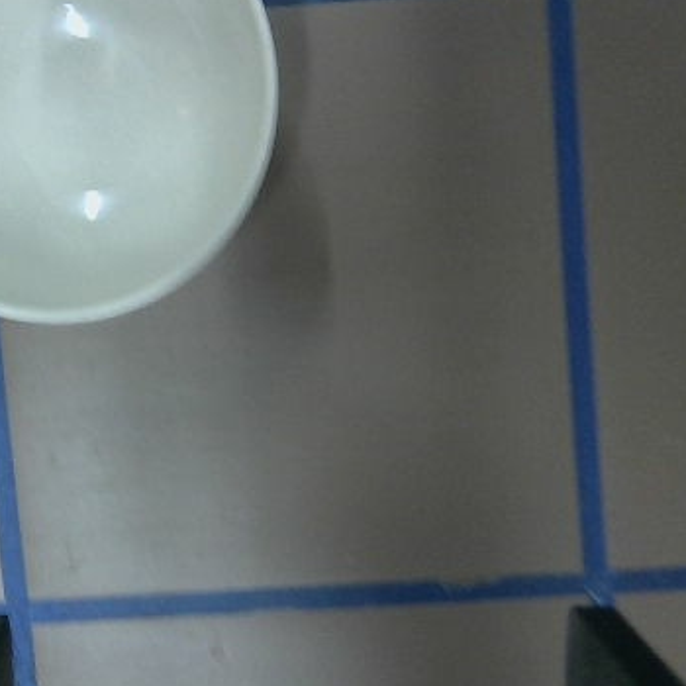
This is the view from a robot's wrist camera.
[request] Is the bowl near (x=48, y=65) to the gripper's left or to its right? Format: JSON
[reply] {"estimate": "left"}
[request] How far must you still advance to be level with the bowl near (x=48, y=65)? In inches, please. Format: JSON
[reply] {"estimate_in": 8.9}
